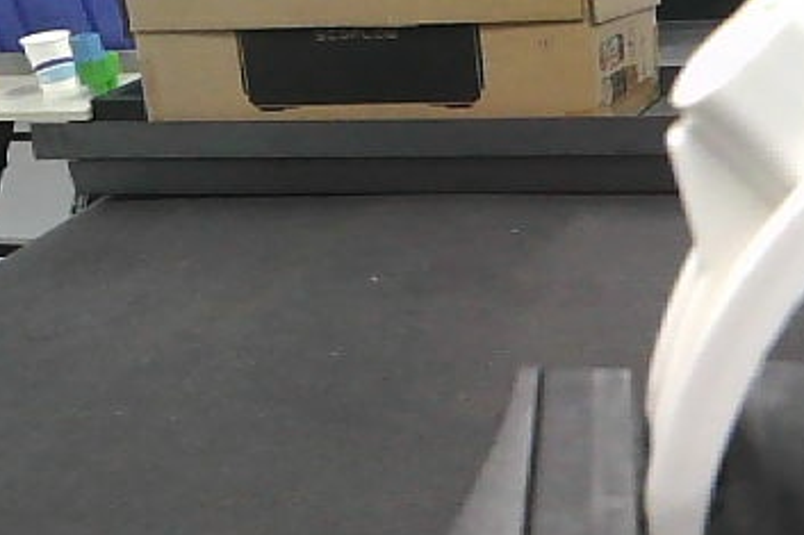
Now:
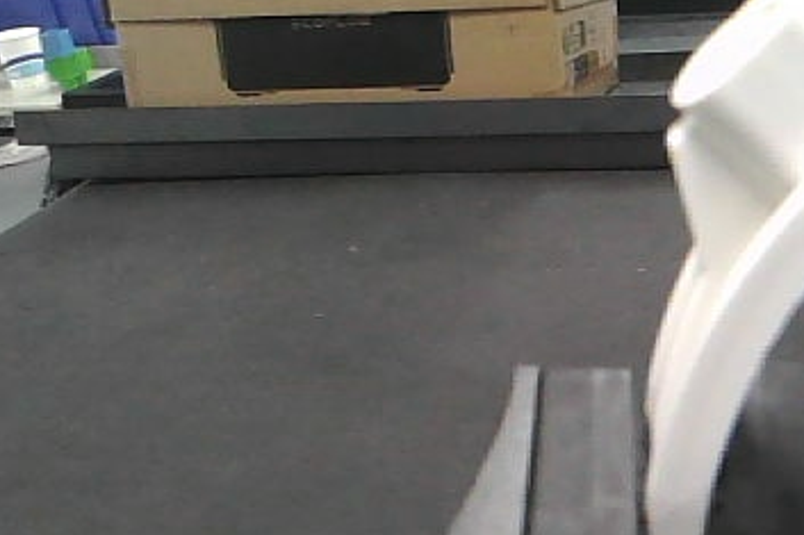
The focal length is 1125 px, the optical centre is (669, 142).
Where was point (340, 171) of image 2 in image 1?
[365, 190]
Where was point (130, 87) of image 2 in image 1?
[149, 100]
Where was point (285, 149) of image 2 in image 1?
[309, 166]
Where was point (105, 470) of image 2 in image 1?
[100, 527]
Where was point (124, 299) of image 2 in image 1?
[134, 329]
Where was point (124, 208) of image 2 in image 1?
[141, 226]
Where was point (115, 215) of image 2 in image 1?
[131, 234]
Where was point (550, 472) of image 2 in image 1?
on the gripper
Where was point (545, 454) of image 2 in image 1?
on the gripper
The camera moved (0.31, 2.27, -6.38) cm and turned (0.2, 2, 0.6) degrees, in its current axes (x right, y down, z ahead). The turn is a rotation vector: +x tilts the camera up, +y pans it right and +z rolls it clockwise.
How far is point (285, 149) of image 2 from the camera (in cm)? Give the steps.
In image 1: (309, 166)
Lens distortion: small
Corrected for the turn = (309, 166) rotated by (-0.2, -2, -0.6) degrees = (265, 174)
Disparity in y = 174 - 149 = 25 px
Pixels from centre = 174 - 142 = 32 px
Depth = (focal length × move down - pixels from centre × move ahead) / disparity = (1125 × 2.27 - 32 × (-6.38)) / 25 = (2553.75 - (-204.16)) / 25 = 2757.91 / 25 = 110.3 cm
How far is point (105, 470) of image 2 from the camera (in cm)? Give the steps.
In image 1: (100, 527)
Lens distortion: small
Corrected for the turn = (100, 527) rotated by (-0.2, -2, -0.6) degrees = (53, 545)
Disparity in y = 545 - 470 = 75 px
Pixels from centre = 545 - 142 = 403 px
Depth = (focal length × move down - pixels from centre × move ahead) / disparity = (1125 × 2.27 - 403 × (-6.38)) / 75 = (2553.75 - (-2571.14)) / 75 = 5124.89 / 75 = 68.3 cm
